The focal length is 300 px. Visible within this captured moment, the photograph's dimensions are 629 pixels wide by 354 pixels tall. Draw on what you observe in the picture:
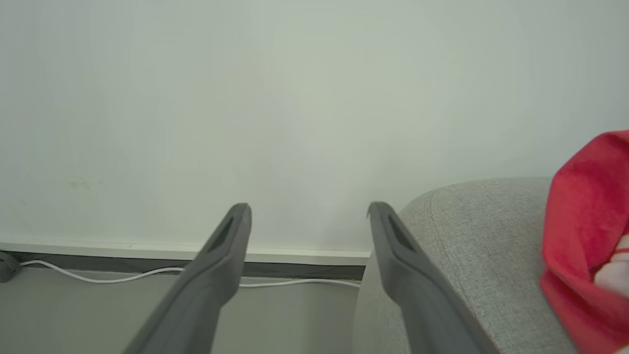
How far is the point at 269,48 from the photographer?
344mm

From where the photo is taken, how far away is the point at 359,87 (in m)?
0.371

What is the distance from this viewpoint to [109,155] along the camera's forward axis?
0.415 m

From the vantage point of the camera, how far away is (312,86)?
14.49 inches

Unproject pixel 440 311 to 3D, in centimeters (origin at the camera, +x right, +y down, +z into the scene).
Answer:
(2.8, 3.0, 6.9)

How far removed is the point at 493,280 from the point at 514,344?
3.8 centimetres

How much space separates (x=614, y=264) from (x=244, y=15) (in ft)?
1.166

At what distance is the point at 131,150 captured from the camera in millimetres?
411

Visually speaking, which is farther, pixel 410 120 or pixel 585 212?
pixel 410 120

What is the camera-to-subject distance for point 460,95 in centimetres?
37.7

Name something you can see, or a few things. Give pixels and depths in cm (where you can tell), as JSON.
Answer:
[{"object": "grey seat", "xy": [459, 261], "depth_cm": 19.6}, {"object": "white cable", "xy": [107, 281]}]

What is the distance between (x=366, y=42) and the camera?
343 mm

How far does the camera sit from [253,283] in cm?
51.7

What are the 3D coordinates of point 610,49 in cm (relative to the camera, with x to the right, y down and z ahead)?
(33.5, -14.5, 34.7)

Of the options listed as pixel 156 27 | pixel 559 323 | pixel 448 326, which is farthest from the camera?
pixel 156 27

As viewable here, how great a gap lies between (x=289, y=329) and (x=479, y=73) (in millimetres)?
432

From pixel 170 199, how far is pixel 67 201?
173mm

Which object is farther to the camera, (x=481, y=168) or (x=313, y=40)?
(x=481, y=168)
